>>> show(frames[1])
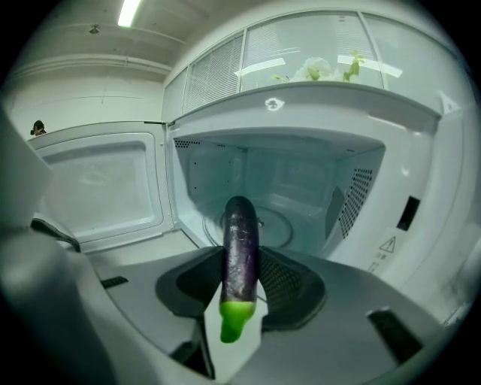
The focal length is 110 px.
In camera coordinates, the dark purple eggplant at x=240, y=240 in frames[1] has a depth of 4.0 inches.
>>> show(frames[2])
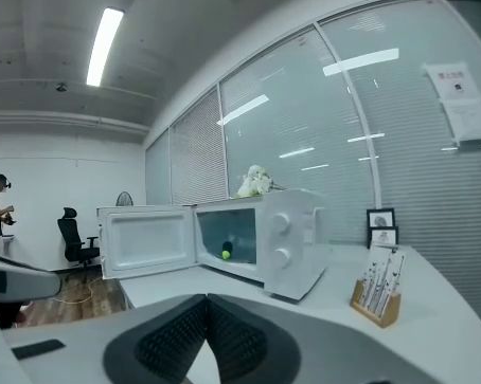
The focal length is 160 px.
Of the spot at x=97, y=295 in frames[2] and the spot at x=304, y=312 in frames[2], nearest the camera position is the spot at x=304, y=312 in frames[2].
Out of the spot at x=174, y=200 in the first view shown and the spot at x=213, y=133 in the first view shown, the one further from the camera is the spot at x=174, y=200 in the first view shown.
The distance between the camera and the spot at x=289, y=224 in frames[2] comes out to 13.2 inches.
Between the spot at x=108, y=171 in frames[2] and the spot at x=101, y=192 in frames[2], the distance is 17.3 inches.
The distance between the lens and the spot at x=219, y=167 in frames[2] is 60.9 inches.
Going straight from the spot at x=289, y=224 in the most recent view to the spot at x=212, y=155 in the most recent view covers 55.3 inches.
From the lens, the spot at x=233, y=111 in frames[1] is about 3.7 inches away.
